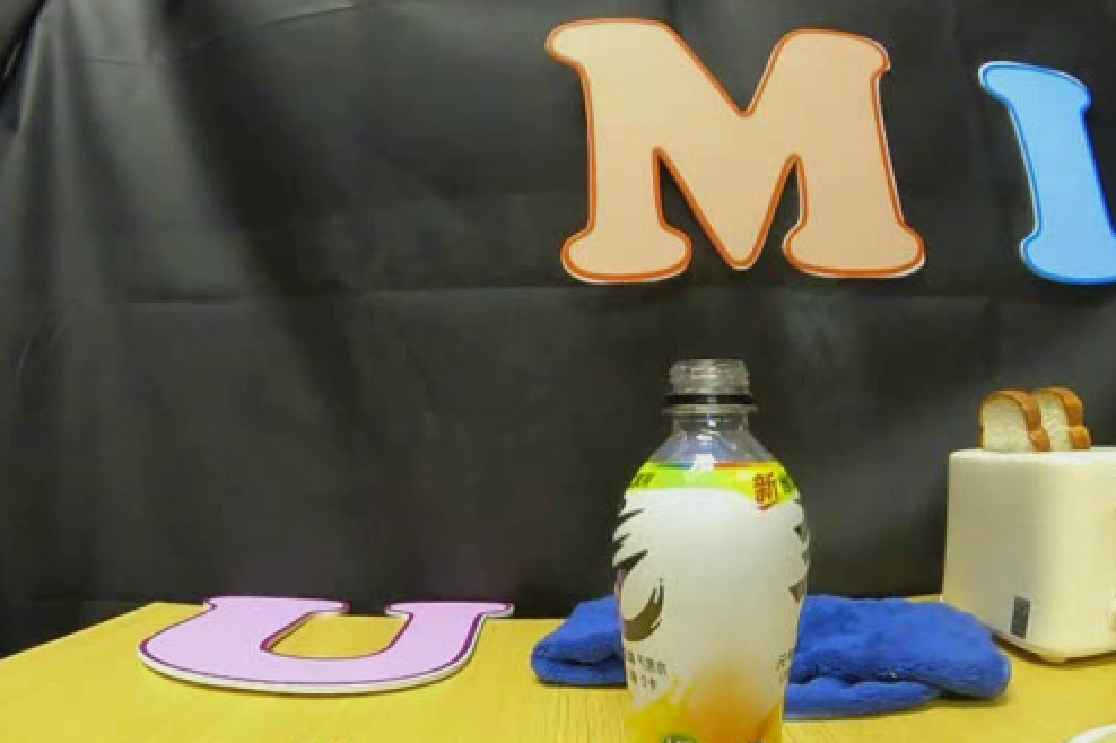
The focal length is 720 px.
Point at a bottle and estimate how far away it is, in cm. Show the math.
Position in the image: (705, 545)
Endpoints: (622, 623), (796, 623)
Size in pixels = 796 − 622 = 174 px
Actual size ≈ 6.0 cm
Depth = focal length × actual size / size in pixels = 720 × 6.0 / 174 = 24.8 cm
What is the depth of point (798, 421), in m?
0.692
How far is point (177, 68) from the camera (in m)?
0.717
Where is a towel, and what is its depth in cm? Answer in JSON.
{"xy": [886, 651], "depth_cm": 43.4}
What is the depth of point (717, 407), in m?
0.247
